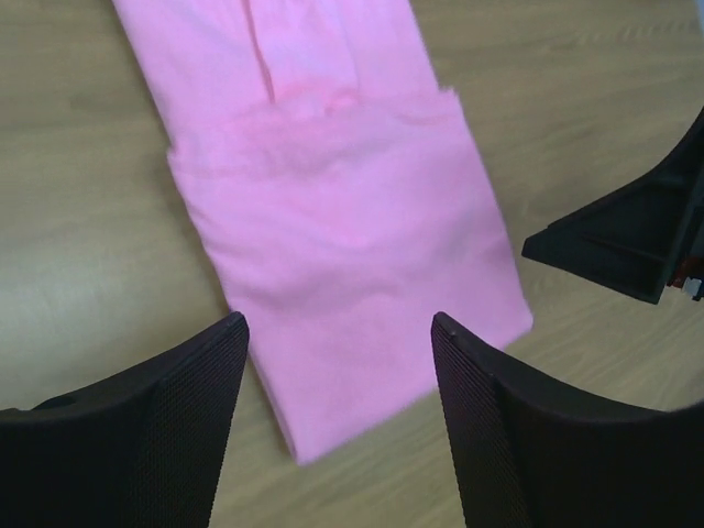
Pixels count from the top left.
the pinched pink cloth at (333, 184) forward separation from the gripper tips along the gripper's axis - 0.15 m
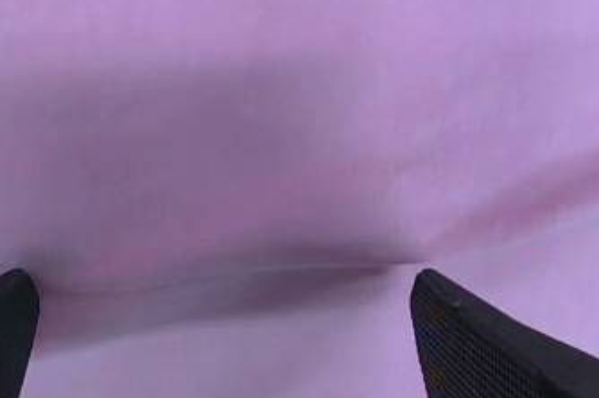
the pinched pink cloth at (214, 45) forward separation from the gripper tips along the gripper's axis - 0.03 m
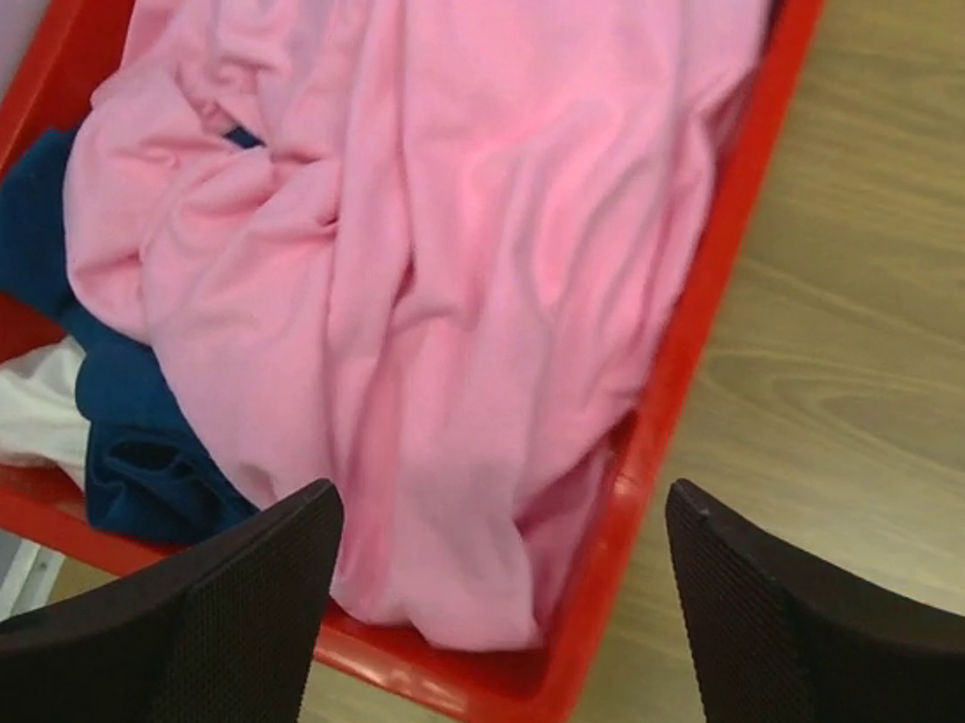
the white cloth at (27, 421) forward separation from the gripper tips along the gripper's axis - 0.09 m
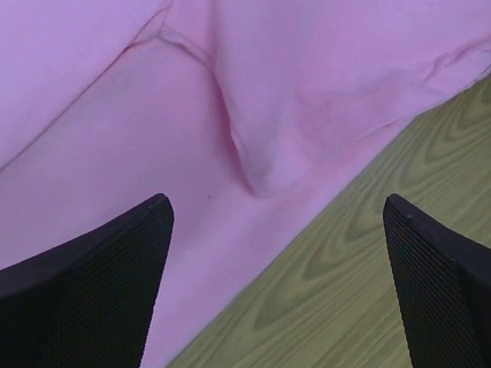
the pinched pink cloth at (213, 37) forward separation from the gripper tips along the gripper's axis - 0.08 m
